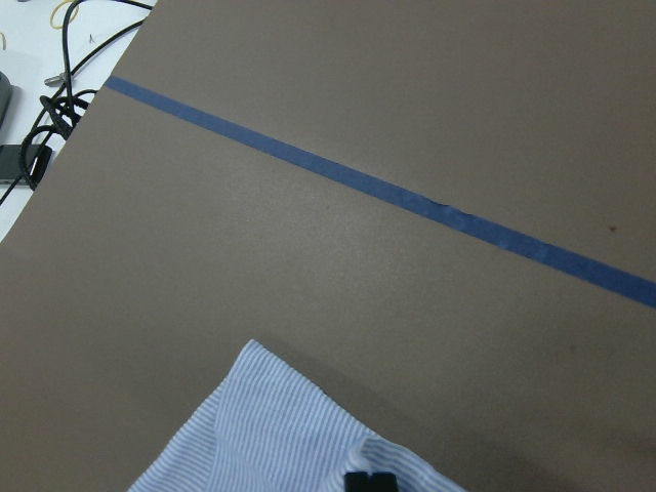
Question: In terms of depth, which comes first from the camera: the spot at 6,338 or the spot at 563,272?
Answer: The spot at 563,272 is in front.

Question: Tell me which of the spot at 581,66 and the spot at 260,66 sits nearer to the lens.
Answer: The spot at 581,66 is closest.

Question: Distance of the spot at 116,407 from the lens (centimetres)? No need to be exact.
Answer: Approximately 26 cm.

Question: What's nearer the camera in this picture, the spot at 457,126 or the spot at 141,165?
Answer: The closer one is the spot at 457,126.

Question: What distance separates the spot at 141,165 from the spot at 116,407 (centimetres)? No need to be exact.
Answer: The distance is about 15 cm.

